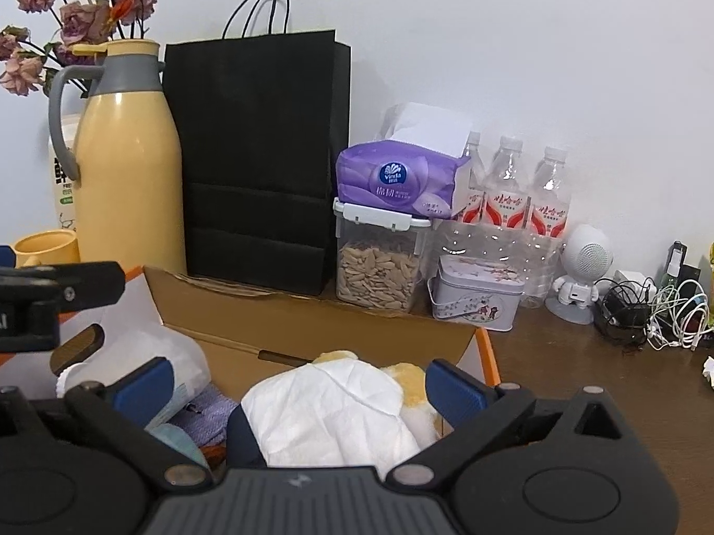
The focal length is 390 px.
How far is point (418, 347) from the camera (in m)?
0.313
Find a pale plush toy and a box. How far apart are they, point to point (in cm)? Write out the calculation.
Pale plush toy: pixel (420, 416), depth ≈ 22.1 cm
Box: pixel (382, 247), depth ≈ 43.5 cm
Difference across the image ≈ 11.8 cm
Depth difference = 43.5 - 22.1 = 21.4 cm
Total distance = √(difference across the image² + depth difference²) = √(11.8² + 21.4²) = 24.4 cm
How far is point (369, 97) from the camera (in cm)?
49.9
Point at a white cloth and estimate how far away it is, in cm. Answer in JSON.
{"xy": [330, 414], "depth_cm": 19.2}
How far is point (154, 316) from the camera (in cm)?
38.1
